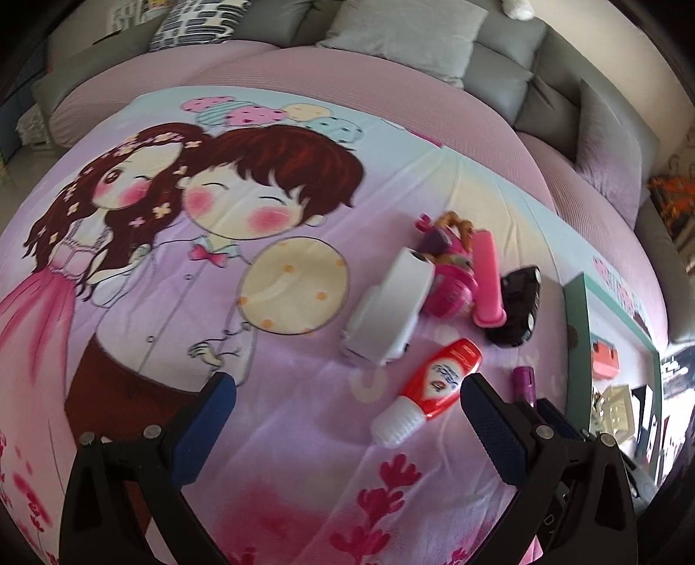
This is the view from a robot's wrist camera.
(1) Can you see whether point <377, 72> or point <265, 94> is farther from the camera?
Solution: point <377, 72>
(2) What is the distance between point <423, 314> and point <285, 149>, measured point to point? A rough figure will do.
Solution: 173 millimetres
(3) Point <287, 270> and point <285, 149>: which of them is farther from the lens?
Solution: point <285, 149>
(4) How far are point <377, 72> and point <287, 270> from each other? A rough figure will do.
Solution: 512 millimetres
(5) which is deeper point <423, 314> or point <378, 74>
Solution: point <378, 74>
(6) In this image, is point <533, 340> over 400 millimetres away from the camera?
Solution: no
